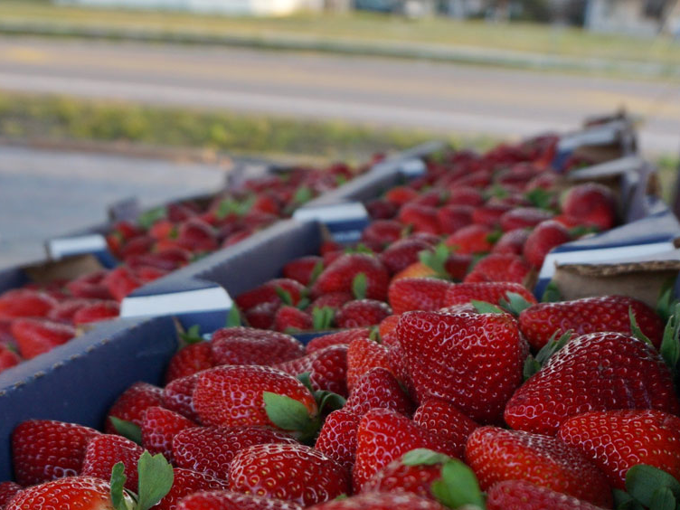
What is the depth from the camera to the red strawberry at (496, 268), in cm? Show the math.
Opposite edges: (469, 272), (529, 273)
True size parallel to the image plane: about 3.0 cm
Size in pixels = sqrt((529 - 469)^2 + (273 - 272)^2) = 60 px
Focal length: about 1550 px
Depth = focal length * true size / size in pixels = 1550 * 3.0 / 60 = 77.5 cm
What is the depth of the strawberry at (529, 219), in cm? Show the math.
Opposite edges: (499, 221), (551, 212)
True size parallel to the image plane: about 3.2 cm
Size in pixels = sqrt((551 - 499)^2 + (221 - 212)^2) = 53 px
Depth = focal length * true size / size in pixels = 1550 * 3.2 / 53 = 93.6 cm
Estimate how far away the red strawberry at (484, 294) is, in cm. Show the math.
Opposite edges: (444, 294), (530, 291)
True size parallel to the image plane: about 3.8 cm
Size in pixels = sqrt((530 - 444)^2 + (294 - 291)^2) = 86 px
Depth = focal length * true size / size in pixels = 1550 * 3.8 / 86 = 68.5 cm
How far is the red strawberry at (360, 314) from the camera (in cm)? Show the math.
Opposite edges: (335, 317), (391, 312)
True size parallel to the image plane: about 2.7 cm
Size in pixels = sqrt((391 - 335)^2 + (317 - 312)^2) = 56 px
Depth = focal length * true size / size in pixels = 1550 * 2.7 / 56 = 74.7 cm
